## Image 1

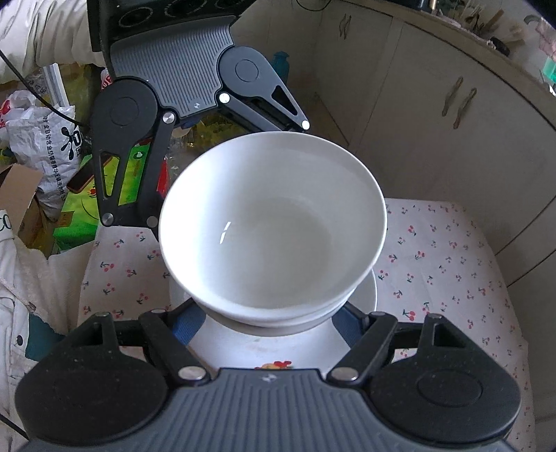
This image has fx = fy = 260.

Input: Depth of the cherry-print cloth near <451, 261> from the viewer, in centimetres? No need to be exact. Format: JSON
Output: {"estimate_cm": 29}
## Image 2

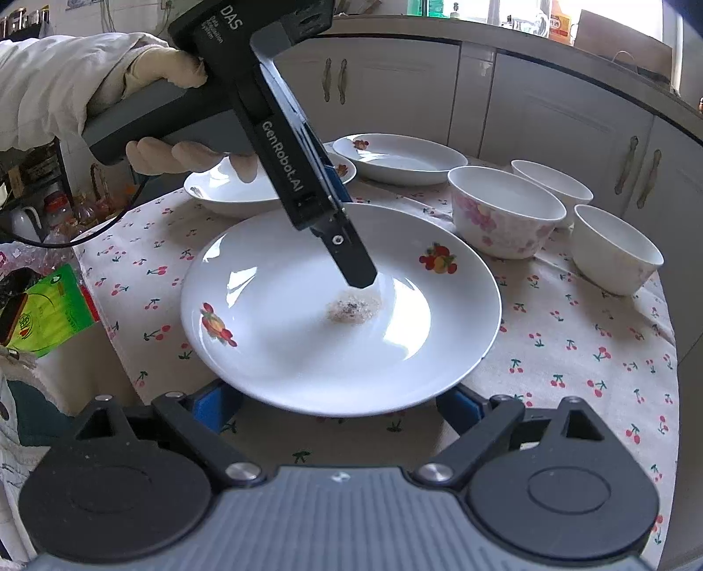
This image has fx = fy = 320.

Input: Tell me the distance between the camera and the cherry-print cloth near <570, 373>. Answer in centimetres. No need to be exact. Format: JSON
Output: {"estimate_cm": 16}
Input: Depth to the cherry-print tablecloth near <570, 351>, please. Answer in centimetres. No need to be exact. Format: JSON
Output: {"estimate_cm": 18}
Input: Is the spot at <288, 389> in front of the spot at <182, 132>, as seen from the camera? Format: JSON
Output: {"estimate": true}
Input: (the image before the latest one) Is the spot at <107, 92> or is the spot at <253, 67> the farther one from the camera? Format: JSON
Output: {"estimate": "spot at <253, 67>"}
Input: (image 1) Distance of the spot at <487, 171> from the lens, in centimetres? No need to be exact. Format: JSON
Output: {"estimate_cm": 45}
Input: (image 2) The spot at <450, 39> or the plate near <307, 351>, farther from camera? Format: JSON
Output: {"estimate": "spot at <450, 39>"}
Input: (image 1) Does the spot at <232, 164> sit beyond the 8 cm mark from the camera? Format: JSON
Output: {"estimate": true}
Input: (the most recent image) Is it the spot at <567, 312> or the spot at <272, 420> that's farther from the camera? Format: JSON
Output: {"estimate": "spot at <567, 312>"}
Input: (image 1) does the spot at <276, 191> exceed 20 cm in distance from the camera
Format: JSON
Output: {"estimate": false}
